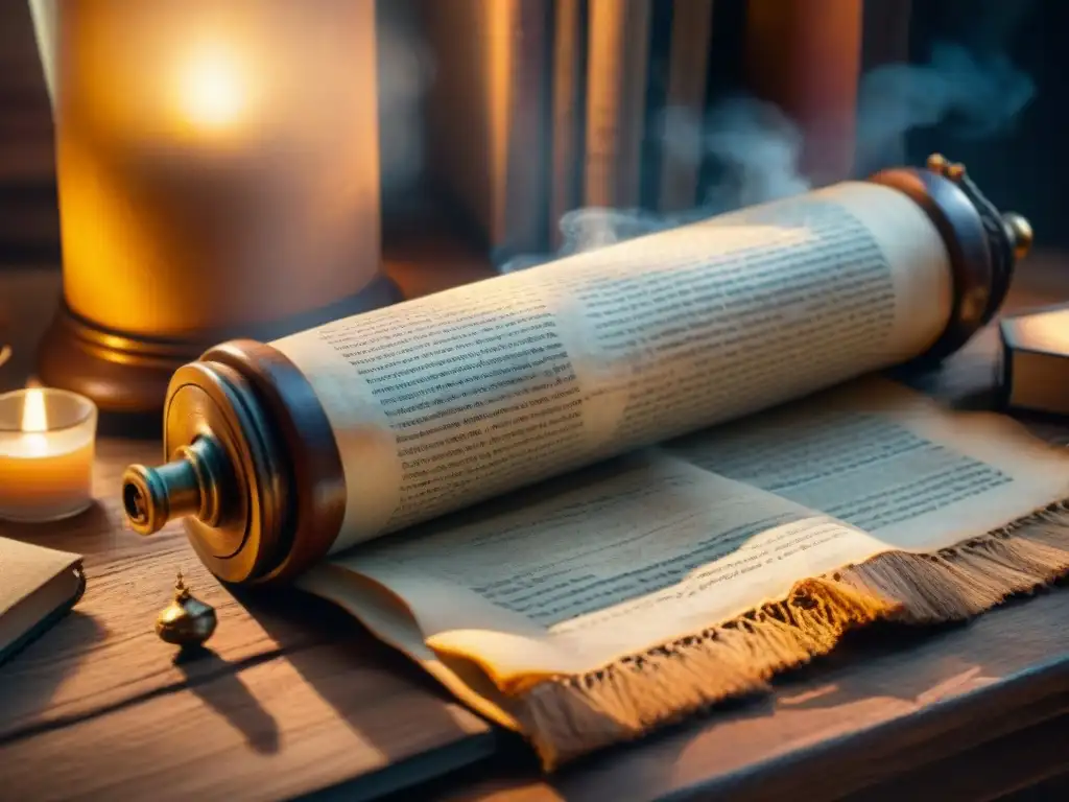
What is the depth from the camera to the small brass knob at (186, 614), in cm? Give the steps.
Edge pixels: (183, 576), (156, 634)
Real size parallel to the image plane ≈ 3.3 cm
Apparent size = √((183 - 156)² + (634 - 576)²) = 64 px
Focal length ≈ 1400 px
Depth = focal length · real size / apparent size = 1400 · 3.3 / 64 = 72.2 cm
